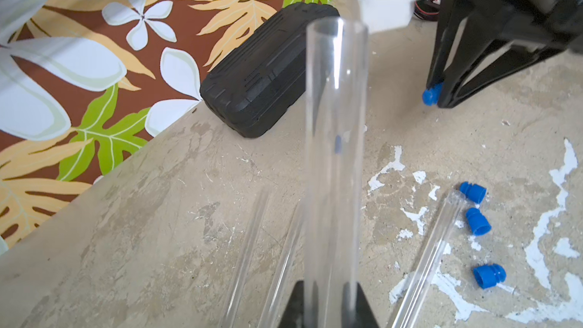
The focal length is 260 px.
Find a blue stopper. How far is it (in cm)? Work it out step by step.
Position in the image: (489, 275)
Endpoints: (476, 279), (504, 270)
Size in pixels = sqrt((504 - 476)^2 + (279 - 270)^2) = 29 px
Real size: about 2.3 cm
Distance = focal length * real size / size in pixels = 260 * 2.3 / 29 = 20.6 cm
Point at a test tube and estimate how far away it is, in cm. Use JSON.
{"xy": [453, 203], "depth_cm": 26.0}
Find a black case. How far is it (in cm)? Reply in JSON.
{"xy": [254, 84], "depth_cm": 37.2}
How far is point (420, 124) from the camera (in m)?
0.33
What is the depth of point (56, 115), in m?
0.42
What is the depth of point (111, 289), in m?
0.33
